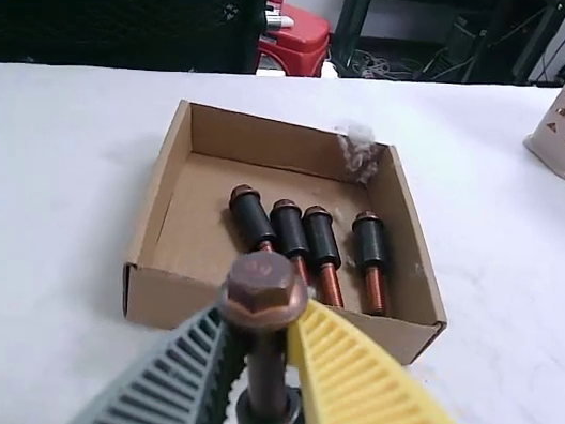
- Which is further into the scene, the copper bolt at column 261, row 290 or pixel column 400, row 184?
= pixel column 400, row 184
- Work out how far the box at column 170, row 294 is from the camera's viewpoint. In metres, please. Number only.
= 0.239
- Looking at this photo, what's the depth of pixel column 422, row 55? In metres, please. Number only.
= 2.332
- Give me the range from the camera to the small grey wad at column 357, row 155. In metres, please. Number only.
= 0.373
